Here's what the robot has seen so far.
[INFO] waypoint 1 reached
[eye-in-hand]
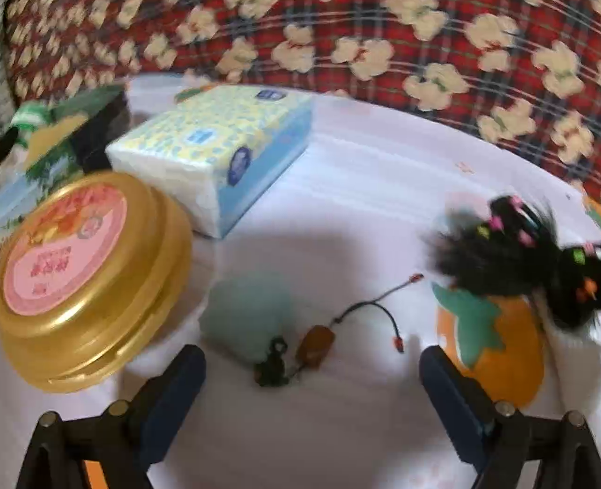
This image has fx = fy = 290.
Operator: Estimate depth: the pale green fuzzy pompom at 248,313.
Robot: The depth is 11.7cm.
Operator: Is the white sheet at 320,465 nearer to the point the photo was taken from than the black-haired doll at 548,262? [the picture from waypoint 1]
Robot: Yes.
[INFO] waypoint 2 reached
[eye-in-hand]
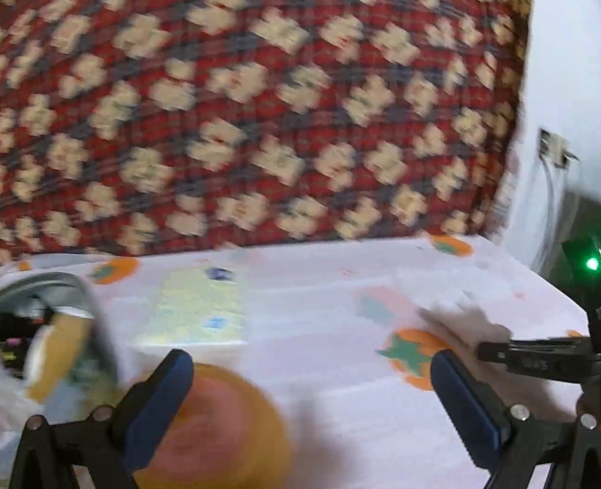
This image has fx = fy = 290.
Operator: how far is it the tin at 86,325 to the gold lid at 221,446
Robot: ~14.6cm
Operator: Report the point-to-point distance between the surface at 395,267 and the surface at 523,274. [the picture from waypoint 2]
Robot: It's about 25.9cm.
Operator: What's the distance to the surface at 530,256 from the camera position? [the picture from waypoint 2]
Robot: 64.2cm from the camera.
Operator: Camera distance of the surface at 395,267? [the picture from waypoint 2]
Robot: 42.2cm, roughly.
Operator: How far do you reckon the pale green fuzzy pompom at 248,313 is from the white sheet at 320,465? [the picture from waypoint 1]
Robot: About 7.0cm.
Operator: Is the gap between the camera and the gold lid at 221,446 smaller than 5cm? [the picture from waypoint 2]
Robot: No.
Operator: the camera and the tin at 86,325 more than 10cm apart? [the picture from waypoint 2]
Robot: Yes.
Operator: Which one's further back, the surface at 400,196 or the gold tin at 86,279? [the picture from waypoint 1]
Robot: That's the surface at 400,196.
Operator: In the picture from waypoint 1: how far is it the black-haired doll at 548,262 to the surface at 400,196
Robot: Estimated: 11.5cm.
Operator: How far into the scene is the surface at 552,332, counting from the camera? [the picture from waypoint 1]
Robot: The camera is 11.1cm from the surface at 552,332.
